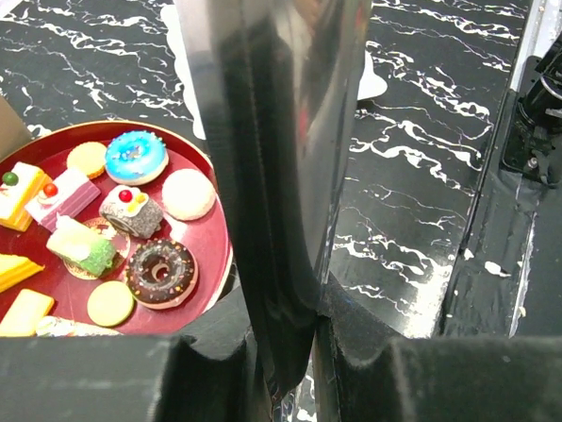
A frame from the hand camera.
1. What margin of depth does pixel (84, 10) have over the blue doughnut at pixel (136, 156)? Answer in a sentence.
It's 15.5cm farther away.
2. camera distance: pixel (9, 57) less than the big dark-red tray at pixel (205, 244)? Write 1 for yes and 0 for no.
0
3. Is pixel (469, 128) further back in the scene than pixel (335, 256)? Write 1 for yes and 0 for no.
1
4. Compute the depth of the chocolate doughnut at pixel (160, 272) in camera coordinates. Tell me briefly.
40.5cm.
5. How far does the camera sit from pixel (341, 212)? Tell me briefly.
45.8cm.
